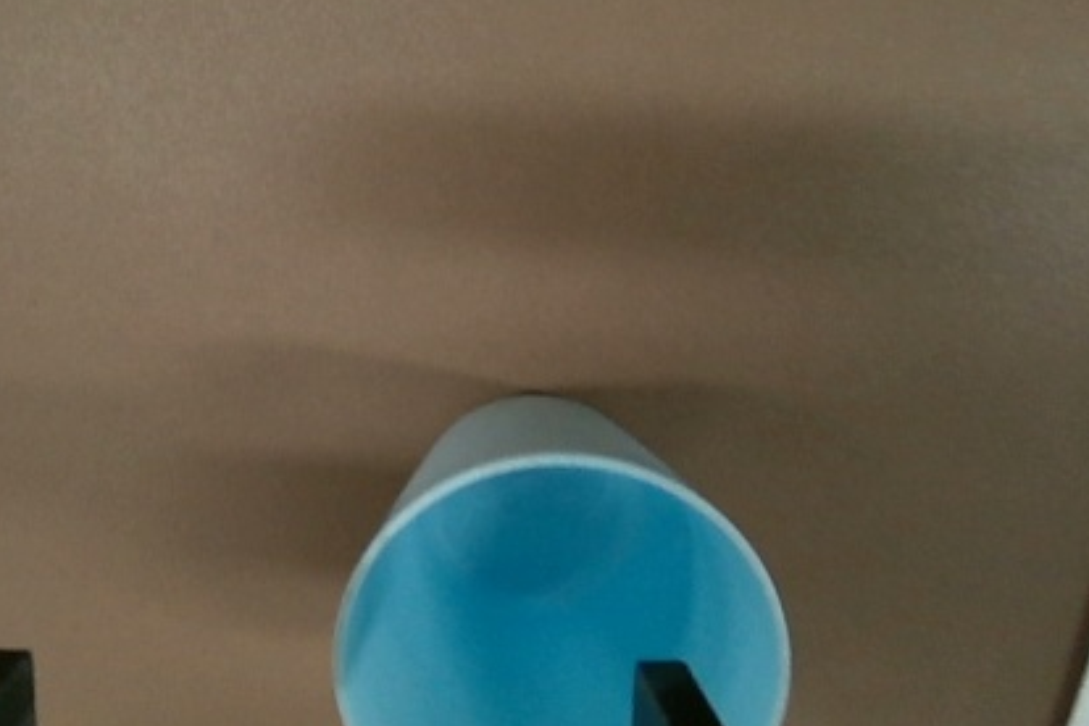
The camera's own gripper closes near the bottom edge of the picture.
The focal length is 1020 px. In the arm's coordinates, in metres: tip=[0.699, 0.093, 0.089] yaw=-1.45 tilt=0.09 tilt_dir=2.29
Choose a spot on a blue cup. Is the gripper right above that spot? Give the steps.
Blue cup: at (540, 561)
Spot straight below the gripper: (352, 646)
Error right in the picture ≈ 0.039 m
Error up in the picture ≈ -0.012 m (as if seen from straight overhead; perspective puts the point's pixel above the landing spot)
Picture right, in the arm's axes = (cos(yaw), sin(yaw)) = (cos(-1.45), sin(-1.45)) = (0.121, -0.993)
Picture up, in the arm's axes = (-sin(yaw), cos(yaw)) = (0.993, 0.121)
Move = error right · picture right + error up · picture up = 0.039 · (0.121, -0.993) + (-0.012) · (0.993, 0.121) = (-0.007, -0.040) m
Goal = tip + move = (0.699, 0.093) + (-0.007, -0.040) = (0.692, 0.053) m
Length of the move = √((-0.007)² + (-0.040)²) = 0.041 m
Lined up (within 0.02 m)? 0.041 ≥ 0.02, so no
